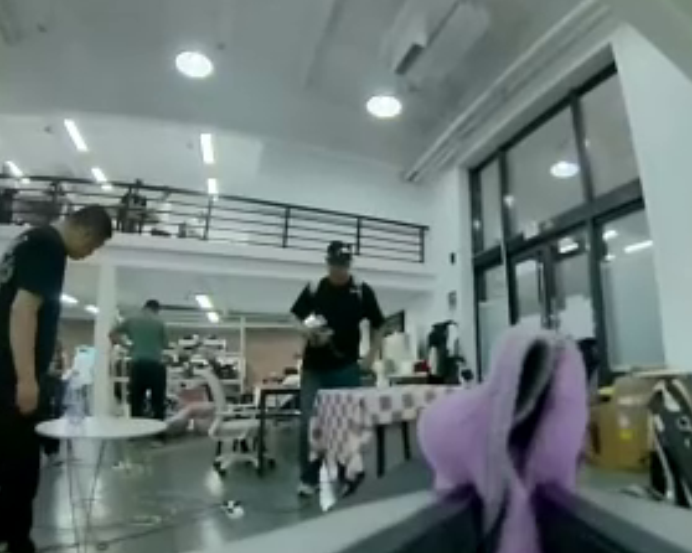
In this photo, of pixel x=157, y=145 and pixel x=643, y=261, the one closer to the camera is pixel x=643, y=261.
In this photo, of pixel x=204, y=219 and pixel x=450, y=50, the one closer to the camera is pixel x=450, y=50.
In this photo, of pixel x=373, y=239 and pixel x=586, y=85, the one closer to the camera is pixel x=586, y=85.
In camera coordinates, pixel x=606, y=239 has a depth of 3.55m.
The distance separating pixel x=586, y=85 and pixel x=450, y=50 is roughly 1.88m.
